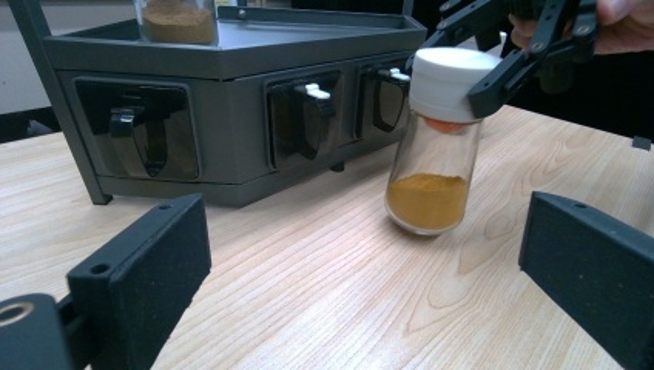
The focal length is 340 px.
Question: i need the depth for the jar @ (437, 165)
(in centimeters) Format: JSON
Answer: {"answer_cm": 27.6}

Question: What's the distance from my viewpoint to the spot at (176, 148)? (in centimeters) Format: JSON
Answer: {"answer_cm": 31.6}

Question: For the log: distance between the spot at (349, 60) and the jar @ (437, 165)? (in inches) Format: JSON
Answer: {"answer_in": 6.4}

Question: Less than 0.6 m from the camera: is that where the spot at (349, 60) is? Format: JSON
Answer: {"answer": true}

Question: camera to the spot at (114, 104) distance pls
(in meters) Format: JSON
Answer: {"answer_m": 0.289}

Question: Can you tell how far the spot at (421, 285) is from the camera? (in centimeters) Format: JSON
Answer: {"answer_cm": 27.5}

